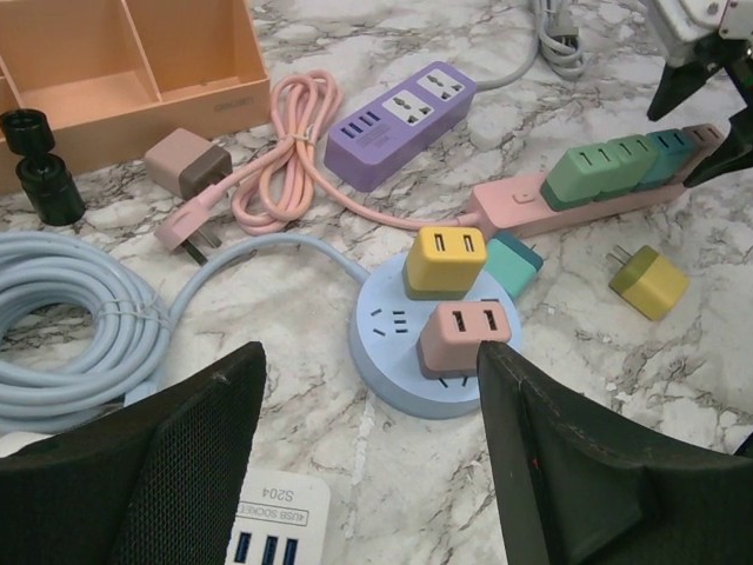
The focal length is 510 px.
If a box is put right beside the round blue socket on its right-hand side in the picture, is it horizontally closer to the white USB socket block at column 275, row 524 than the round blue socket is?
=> no
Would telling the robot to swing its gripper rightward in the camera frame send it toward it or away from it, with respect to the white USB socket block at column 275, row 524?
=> away from it
